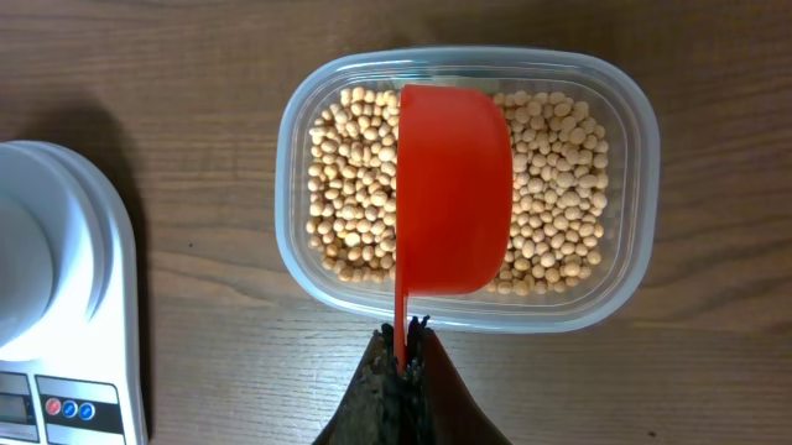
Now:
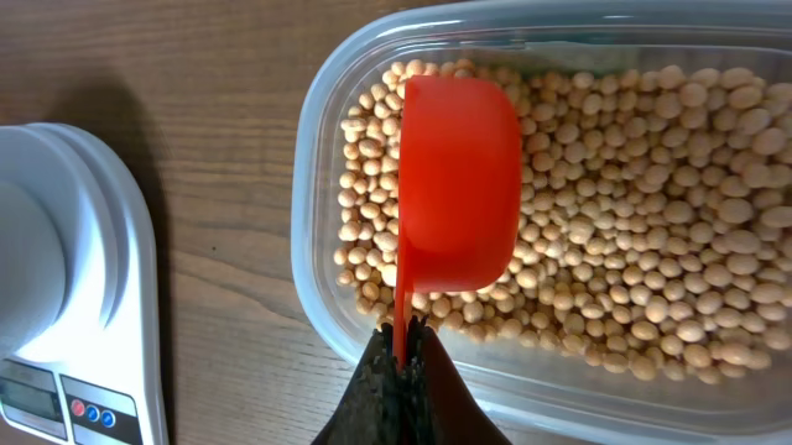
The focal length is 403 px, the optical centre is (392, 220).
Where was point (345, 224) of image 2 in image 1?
[313, 203]
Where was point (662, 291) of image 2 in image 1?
[531, 237]
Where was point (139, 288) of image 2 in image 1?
[121, 283]
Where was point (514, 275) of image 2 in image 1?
hidden
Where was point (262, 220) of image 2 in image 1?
[237, 218]
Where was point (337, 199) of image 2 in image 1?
[307, 186]
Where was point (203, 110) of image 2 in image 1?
[179, 128]
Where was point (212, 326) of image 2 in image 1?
[189, 315]
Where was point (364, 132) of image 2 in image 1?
[325, 137]
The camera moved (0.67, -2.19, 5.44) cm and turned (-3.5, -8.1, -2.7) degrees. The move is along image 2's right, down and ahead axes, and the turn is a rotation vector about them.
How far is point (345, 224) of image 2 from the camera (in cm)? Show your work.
Same point in image 1: (313, 203)
Lens distortion: small
With the camera's turn undone = (313, 203) rotated by (3.5, 8.1, 2.7) degrees = (372, 176)
Parallax in y = 176 - 224 = -48 px
Pixels from centre = 176 - 220 = -44 px
Depth = (focal length * move down - pixels from centre * move ahead) / parallax = (403 * (-2.19) - (-44) * 5.44) / (-48) = (-882.57 - (-239.36)) / (-48) = -643.21 / (-48) = 13.4 cm
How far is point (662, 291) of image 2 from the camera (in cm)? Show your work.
Same point in image 1: (531, 237)
Lens distortion: small
With the camera's turn undone = (531, 237) rotated by (3.5, 8.1, 2.7) degrees = (598, 221)
Parallax in y = 221 - 291 = -70 px
Pixels from centre = 221 - 220 = 1 px
Depth = (focal length * move down - pixels from centre * move ahead) / parallax = (403 * (-2.19) - 1 * 5.44) / (-70) = (-882.57 - 5.44) / (-70) = -888.01 / (-70) = 12.7 cm
